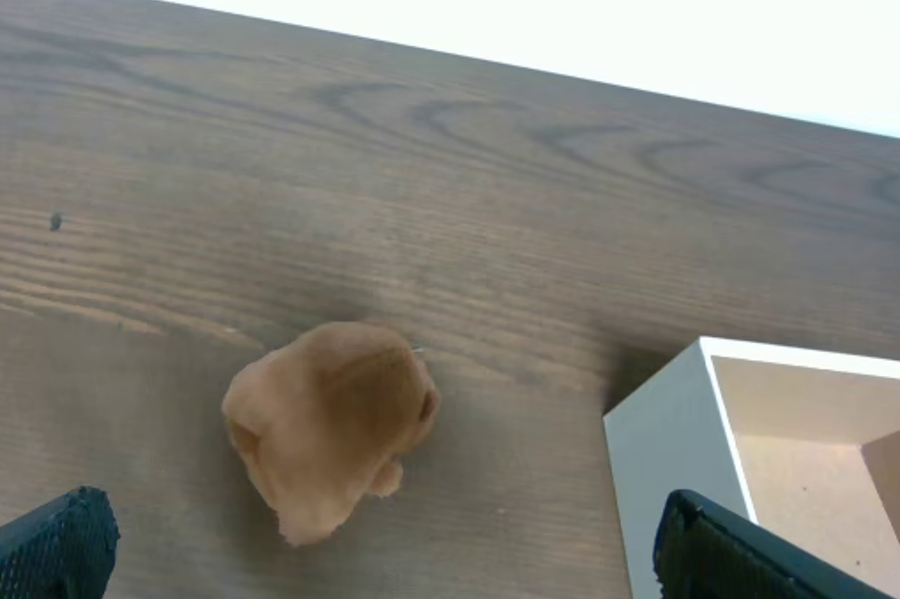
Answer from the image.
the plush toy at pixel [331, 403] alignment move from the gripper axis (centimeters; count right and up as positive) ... -1.9, -7.6
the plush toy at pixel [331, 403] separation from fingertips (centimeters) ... 16.3
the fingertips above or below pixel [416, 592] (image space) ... above
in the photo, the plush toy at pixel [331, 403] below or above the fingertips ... above
